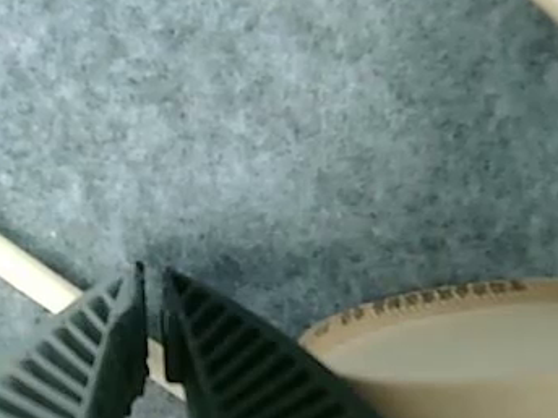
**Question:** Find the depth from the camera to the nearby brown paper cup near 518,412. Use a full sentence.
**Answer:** The distance between the lens and the nearby brown paper cup near 518,412 is 8.8 cm.

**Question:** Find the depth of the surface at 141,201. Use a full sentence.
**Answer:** The distance between the lens and the surface at 141,201 is 12.2 cm.

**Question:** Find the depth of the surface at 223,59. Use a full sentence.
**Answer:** The distance between the lens and the surface at 223,59 is 11.9 cm.

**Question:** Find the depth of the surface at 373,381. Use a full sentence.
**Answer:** The distance between the lens and the surface at 373,381 is 9.9 cm.

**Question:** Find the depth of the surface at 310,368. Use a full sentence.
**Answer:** The distance between the lens and the surface at 310,368 is 9.7 cm.

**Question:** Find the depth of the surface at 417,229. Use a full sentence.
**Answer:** The distance between the lens and the surface at 417,229 is 13.0 cm.

